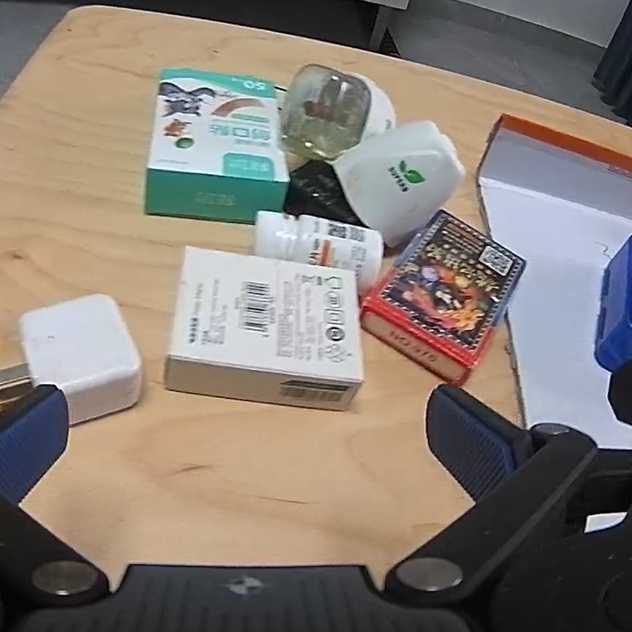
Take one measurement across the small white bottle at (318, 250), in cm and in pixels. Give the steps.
Physical size ≈ 5.8 cm
Endpoints: (255, 236), (381, 264)
Size in pixels = sqrt((381 - 255)^2 + (264 - 236)^2) = 129 px
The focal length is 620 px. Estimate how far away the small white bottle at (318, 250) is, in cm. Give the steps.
Depth = focal length * physical size / size in pixels = 620 * 5.8 / 129 = 27.9 cm
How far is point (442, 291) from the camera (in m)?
0.278
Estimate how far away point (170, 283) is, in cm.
28.2
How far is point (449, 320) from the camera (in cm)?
26.6
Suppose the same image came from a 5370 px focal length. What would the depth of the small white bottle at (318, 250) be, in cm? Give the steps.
Depth = focal length * physical size / size in pixels = 5370 * 5.8 / 129 = 241.4 cm
